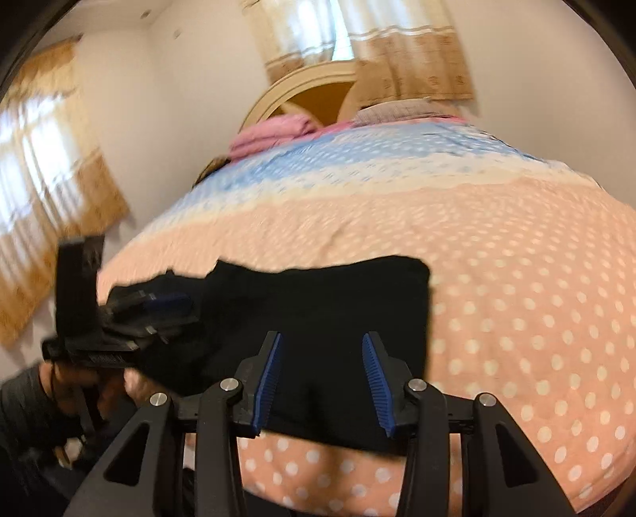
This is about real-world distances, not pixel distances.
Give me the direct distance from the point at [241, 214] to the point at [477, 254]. Approx. 483 millimetres
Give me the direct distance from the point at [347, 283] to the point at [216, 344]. Approx. 131 millimetres
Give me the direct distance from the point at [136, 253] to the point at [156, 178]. Approx. 1615 millimetres
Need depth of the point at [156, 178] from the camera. Approx. 1751 millimetres
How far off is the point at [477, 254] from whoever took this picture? Approx. 195 millimetres
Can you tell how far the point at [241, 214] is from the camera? Approx. 532 millimetres
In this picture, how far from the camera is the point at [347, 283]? Approx. 197 millimetres
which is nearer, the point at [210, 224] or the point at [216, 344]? The point at [216, 344]
